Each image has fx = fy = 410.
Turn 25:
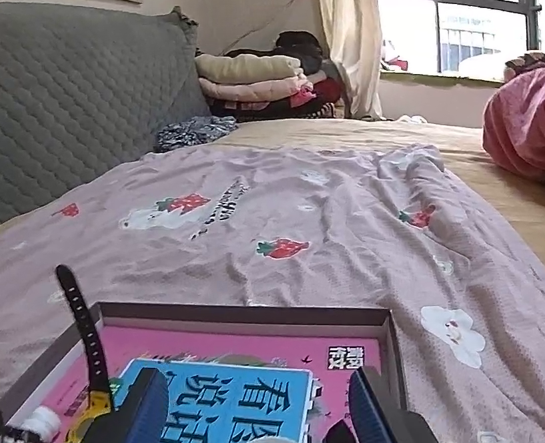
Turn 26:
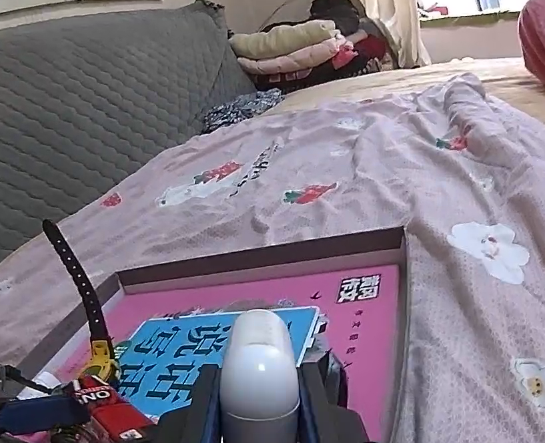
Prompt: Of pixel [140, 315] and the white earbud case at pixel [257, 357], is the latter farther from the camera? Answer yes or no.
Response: no

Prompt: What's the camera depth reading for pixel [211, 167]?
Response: 82.2 cm

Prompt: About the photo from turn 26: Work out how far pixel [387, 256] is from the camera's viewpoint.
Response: 31.8 cm

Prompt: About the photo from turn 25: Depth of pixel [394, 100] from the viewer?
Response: 277.7 cm

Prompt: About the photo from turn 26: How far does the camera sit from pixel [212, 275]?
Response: 38.0 cm

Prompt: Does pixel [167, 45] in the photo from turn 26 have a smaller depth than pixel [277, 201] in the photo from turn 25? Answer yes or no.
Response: no

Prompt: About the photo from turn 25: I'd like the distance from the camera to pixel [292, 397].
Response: 29.7 cm

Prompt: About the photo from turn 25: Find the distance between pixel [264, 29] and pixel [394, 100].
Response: 104.6 cm

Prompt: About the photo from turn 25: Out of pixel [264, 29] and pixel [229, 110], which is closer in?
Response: pixel [229, 110]

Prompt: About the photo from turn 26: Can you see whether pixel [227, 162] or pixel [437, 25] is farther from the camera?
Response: pixel [437, 25]

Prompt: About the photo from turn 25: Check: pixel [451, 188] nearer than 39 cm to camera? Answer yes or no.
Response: no

